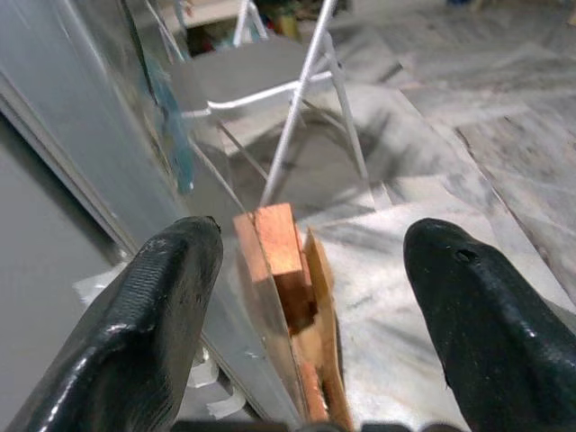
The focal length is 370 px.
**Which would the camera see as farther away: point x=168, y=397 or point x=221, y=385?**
Looks like point x=221, y=385.

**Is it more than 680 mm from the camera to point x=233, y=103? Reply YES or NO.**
YES

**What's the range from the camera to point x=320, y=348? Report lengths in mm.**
Estimated at 819 mm.

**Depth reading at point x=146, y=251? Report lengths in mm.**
It's 72 mm away.

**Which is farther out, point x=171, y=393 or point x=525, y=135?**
Point x=525, y=135.

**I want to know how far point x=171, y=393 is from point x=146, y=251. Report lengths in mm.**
It comes to 27 mm.

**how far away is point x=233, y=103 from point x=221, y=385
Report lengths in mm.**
The distance is about 684 mm.

